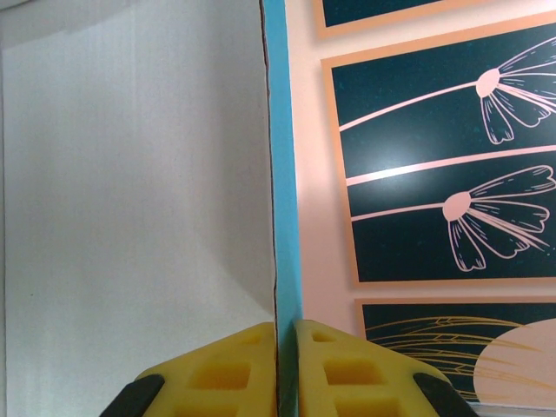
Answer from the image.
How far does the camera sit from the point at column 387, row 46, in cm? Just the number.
37.7
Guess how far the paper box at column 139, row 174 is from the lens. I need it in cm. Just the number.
13.5
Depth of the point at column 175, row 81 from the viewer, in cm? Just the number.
13.8
